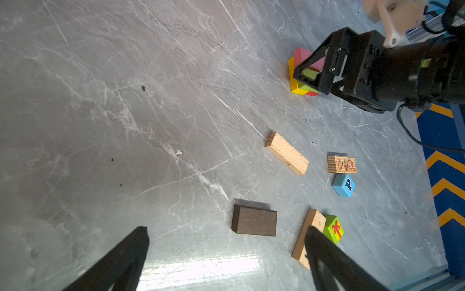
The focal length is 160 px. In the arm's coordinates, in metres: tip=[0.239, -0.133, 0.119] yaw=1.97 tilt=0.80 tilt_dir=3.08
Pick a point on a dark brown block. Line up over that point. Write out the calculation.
Dark brown block: at (254, 220)
Where the gripper would land: (186, 210)
Offset right in the picture: about 0.083 m
Offset up in the picture: about -0.016 m
Picture right, in the arm's axes = (cos(yaw), sin(yaw)) = (cos(1.97), sin(1.97)) = (-0.389, 0.921)
Picture up, in the arm's axes = (-sin(yaw), cos(yaw)) = (-0.921, -0.389)
Move = offset right * picture right + offset up * picture up = 0.083 * (-0.389, 0.921) + (-0.016) * (-0.921, -0.389) = (-0.018, 0.083) m
Goal = tip + move = (0.239, -0.133) + (-0.018, 0.083) = (0.221, -0.050) m
Length of the move = sqrt((-0.018)^2 + 0.083^2) = 0.085 m
Lined up before moving (within 0.02 m)? 0.085 >= 0.02, so no
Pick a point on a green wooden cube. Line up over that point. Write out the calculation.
Green wooden cube: at (333, 230)
Where the gripper would land: (186, 210)
Offset right in the picture: about 0.225 m
Offset up in the picture: about -0.042 m
Picture right, in the arm's axes = (cos(yaw), sin(yaw)) = (cos(1.97), sin(1.97)) = (-0.389, 0.921)
Picture up, in the arm's axes = (-sin(yaw), cos(yaw)) = (-0.921, -0.389)
Move = offset right * picture right + offset up * picture up = 0.225 * (-0.389, 0.921) + (-0.042) * (-0.921, -0.389) = (-0.049, 0.224) m
Goal = tip + move = (0.239, -0.133) + (-0.049, 0.224) = (0.190, 0.091) m
Length of the move = sqrt((-0.049)^2 + 0.224^2) = 0.229 m
Lined up before moving (within 0.02 m)? 0.229 >= 0.02, so no
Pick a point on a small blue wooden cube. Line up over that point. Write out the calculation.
Small blue wooden cube: at (343, 184)
Where the gripper would land: (186, 210)
Offset right in the picture: about 0.264 m
Offset up in the picture: about 0.024 m
Picture right, in the arm's axes = (cos(yaw), sin(yaw)) = (cos(1.97), sin(1.97)) = (-0.389, 0.921)
Picture up, in the arm's axes = (-sin(yaw), cos(yaw)) = (-0.921, -0.389)
Move = offset right * picture right + offset up * picture up = 0.264 * (-0.389, 0.921) + 0.024 * (-0.921, -0.389) = (-0.125, 0.234) m
Goal = tip + move = (0.239, -0.133) + (-0.125, 0.234) = (0.114, 0.101) m
Length of the move = sqrt((-0.125)^2 + 0.234^2) = 0.265 m
Lined up before moving (within 0.02 m)? 0.265 >= 0.02, so no
